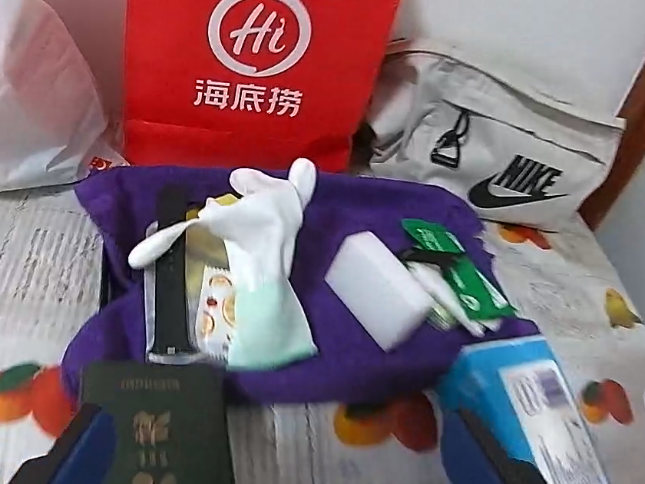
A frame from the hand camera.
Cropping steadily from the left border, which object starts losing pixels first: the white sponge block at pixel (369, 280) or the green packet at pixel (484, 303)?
The white sponge block.
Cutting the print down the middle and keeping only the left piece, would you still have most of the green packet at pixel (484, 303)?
No.
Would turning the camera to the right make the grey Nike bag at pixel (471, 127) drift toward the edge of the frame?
No.
